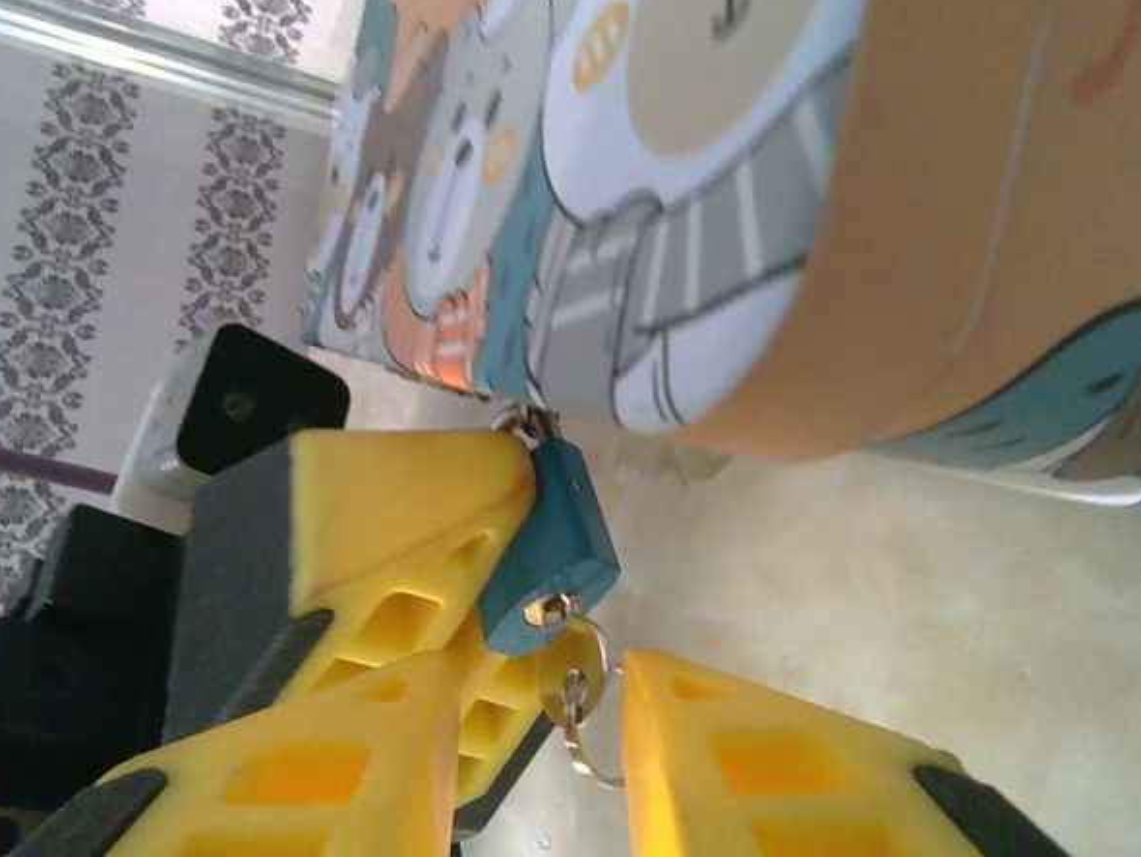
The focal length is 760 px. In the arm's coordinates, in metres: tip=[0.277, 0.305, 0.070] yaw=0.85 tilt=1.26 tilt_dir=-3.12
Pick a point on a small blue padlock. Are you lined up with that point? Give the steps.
Small blue padlock: pixel (559, 565)
Spot straight below the gripper: (887, 679)
Gap right in the image: about -0.006 m
Gap up in the image: about 0.016 m
Image right, in the arm's axes = (cos(yaw), sin(yaw)) = (cos(0.85), sin(0.85)) = (0.660, 0.751)
Image up, in the arm's axes = (-sin(yaw), cos(yaw)) = (-0.751, 0.660)
Move = gap right * image right + gap up * image up = -0.006 * (0.660, 0.751) + 0.016 * (-0.751, 0.660) = (-0.016, 0.006) m
New position = tip + move = (0.277, 0.305) + (-0.016, 0.006) = (0.261, 0.311) m
Distance to move = sqrt((-0.016)^2 + 0.006^2) = 0.017 m
Lined up (within 0.02 m)? 0.017 < 0.02, so yes
